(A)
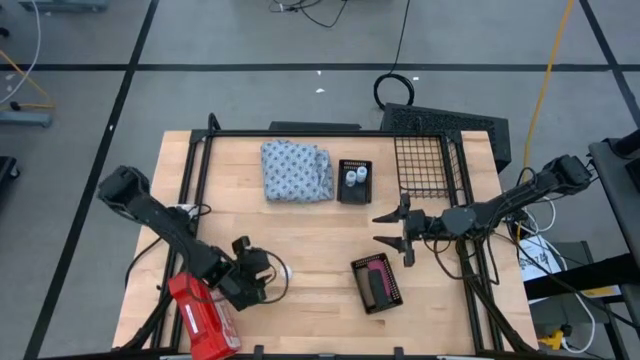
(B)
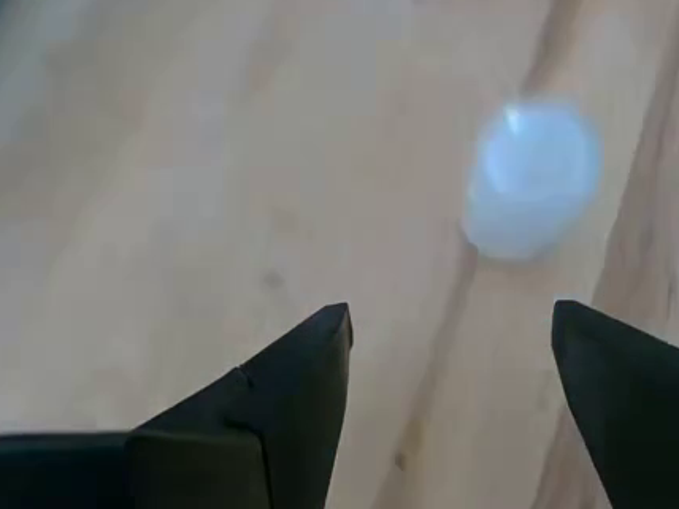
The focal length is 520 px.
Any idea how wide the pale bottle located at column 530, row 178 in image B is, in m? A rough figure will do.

0.05 m

